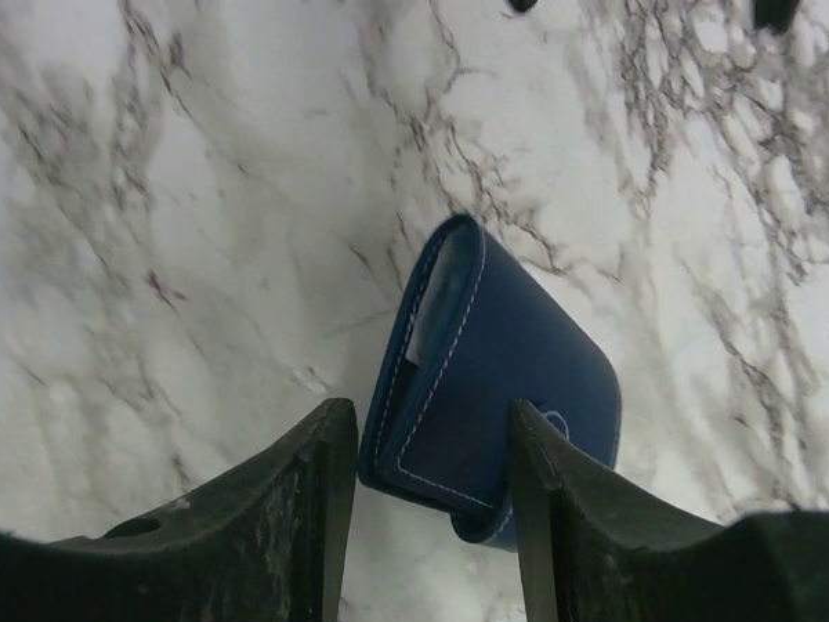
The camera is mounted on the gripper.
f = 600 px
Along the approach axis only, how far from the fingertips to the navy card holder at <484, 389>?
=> The navy card holder at <484, 389>: 1.3 centimetres.
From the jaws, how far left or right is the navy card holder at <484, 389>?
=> Maybe 1.4 centimetres to the right.
